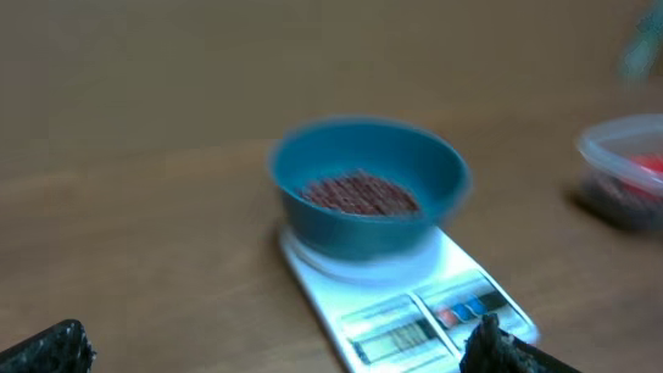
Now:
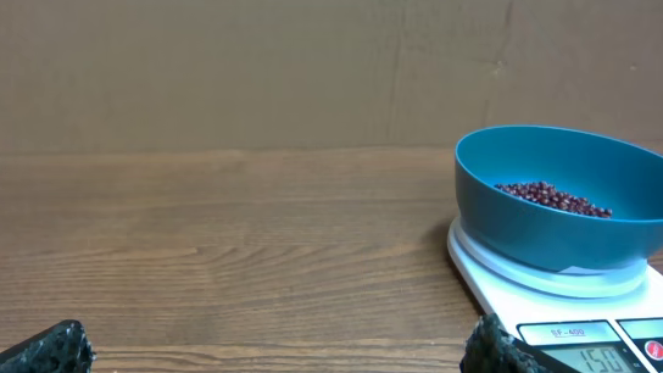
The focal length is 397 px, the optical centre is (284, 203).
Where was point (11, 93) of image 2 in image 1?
out of view
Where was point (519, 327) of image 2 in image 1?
[344, 318]
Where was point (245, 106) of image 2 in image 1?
[62, 120]
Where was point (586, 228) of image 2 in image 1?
[379, 225]
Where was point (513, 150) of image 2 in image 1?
[329, 144]
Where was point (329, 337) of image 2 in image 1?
out of view
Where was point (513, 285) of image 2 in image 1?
[335, 281]
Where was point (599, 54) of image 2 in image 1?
[399, 35]
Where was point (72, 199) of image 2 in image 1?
out of view
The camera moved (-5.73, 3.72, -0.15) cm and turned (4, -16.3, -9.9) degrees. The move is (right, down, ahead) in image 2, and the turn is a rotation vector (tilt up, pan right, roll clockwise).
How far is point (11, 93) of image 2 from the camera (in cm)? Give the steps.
Same point in image 1: out of view, so can't triangulate
Estimated depth ≈ 56.8 cm
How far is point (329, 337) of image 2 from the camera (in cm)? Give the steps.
Same point in image 1: out of view, so can't triangulate
Estimated depth ≈ 29.8 cm
